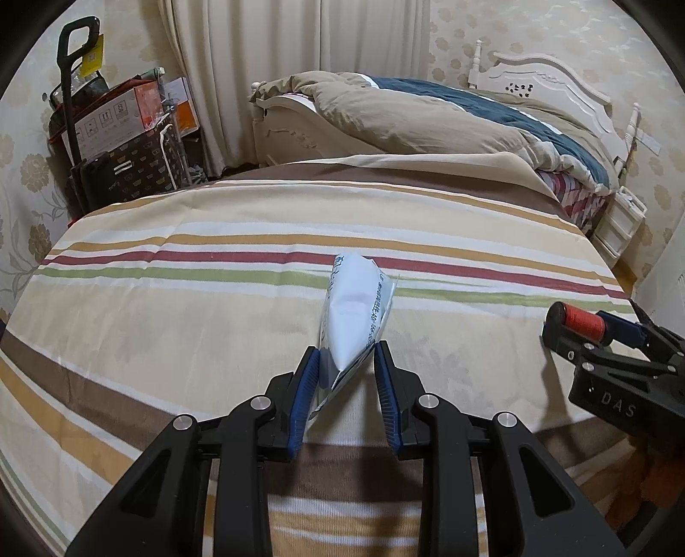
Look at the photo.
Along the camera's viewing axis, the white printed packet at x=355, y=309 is 4.5in out.
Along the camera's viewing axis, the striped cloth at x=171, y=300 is 6.1in out.
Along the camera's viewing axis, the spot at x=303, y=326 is 5.8in out.
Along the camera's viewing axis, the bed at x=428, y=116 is 14.5in out.
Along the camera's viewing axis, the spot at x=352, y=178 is 10.3in out.
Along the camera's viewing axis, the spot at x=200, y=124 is 47.7in out.
